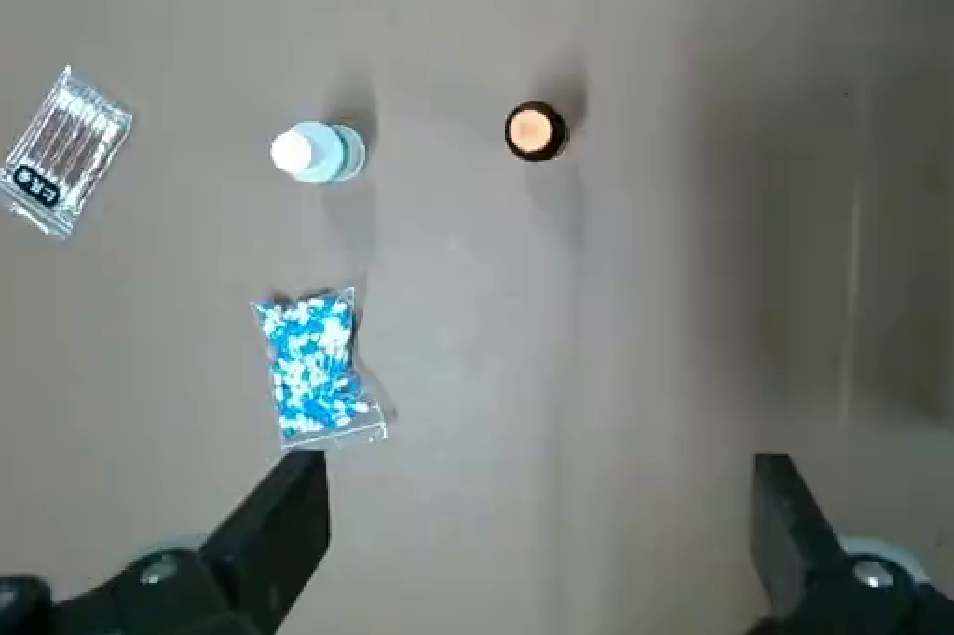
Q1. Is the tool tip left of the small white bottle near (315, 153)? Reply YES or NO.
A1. NO.

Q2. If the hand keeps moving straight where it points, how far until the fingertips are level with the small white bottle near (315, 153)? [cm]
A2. 37.3 centimeters.

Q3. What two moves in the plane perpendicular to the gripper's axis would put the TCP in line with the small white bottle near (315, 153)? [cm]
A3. 19.1 centimeters to the left / 5.9 centimeters up.

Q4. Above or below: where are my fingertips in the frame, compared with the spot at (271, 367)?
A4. Below.

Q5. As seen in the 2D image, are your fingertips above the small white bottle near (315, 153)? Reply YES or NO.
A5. NO.

